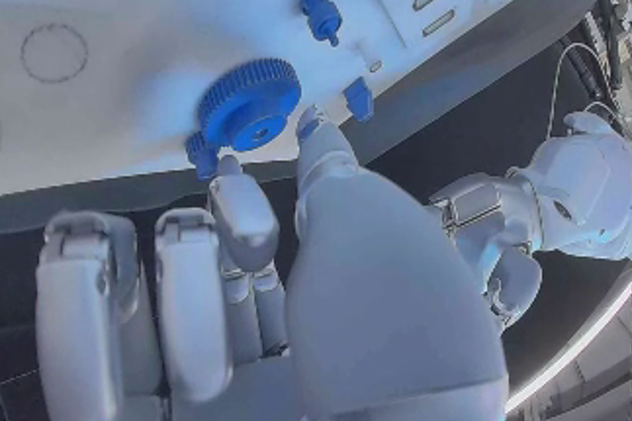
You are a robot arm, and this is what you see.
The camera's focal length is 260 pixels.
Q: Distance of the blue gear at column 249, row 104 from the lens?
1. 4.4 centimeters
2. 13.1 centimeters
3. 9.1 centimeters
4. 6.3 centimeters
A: 2.
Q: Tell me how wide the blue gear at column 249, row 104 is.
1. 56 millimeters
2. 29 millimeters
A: 1.
